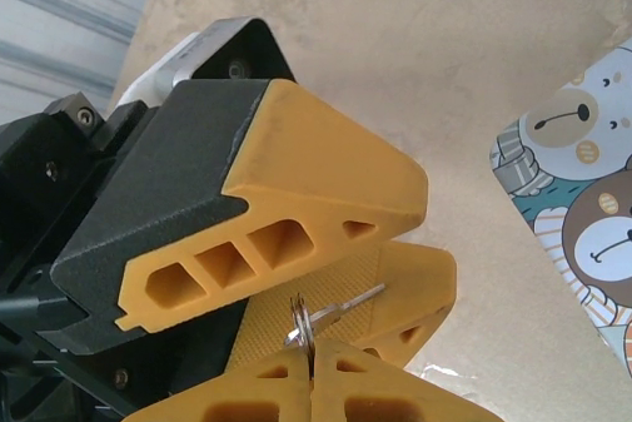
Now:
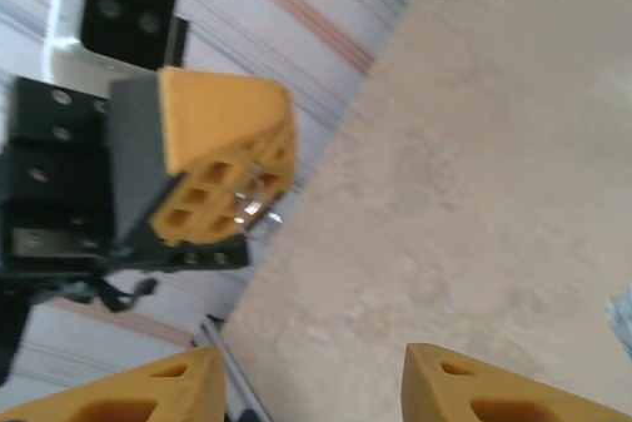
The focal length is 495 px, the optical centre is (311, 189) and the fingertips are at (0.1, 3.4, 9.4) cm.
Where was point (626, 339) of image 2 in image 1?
[511, 186]
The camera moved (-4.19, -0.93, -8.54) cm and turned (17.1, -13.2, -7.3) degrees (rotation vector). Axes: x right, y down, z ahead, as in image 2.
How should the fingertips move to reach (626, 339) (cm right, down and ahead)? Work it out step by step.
Match in image 1: (511, 186)
Lens distortion: small
Corrected for the turn = (511, 186) rotated by (-17.1, 13.2, 7.3) degrees = (665, 388)
Disparity in y = 388 - 339 = 49 px
Pixels from centre = 388 - 189 = 199 px
Depth = (focal length * move down - pixels from centre * move ahead) / disparity = (495 * (-0.93) - 199 * (-8.54)) / 49 = (-460.35 - (-1699.46)) / 49 = 1239.11 / 49 = 25.3 cm
Right of the camera ≈ 16.3 cm
Down from the camera ≈ 7.8 cm
Offset = (right, down, depth) - fingertips = (16.3, 7.8, 25.3) - (0.1, 3.4, 9.4) = (16.2, 4.4, 15.9) cm
Between the fingers? no
